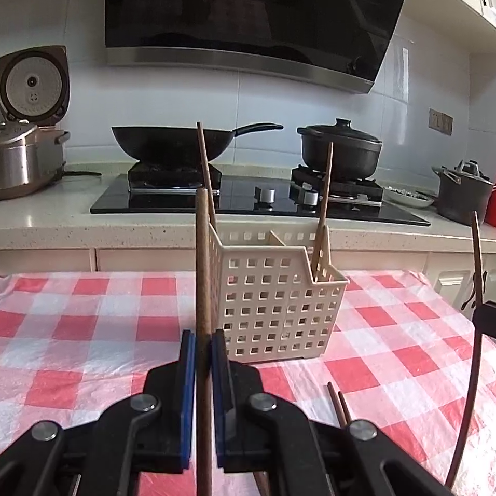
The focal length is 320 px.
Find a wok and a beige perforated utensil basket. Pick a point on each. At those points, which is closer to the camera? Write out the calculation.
Wok: pixel (171, 146), depth ~ 67.3 cm
Beige perforated utensil basket: pixel (272, 313), depth ~ 32.8 cm
Comparison: 32.8 < 67.3
Answer: beige perforated utensil basket
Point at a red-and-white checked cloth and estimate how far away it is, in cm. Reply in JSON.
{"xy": [56, 347], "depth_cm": 36.0}
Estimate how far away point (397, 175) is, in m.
1.174
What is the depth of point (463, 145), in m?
1.137
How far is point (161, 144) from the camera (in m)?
0.669
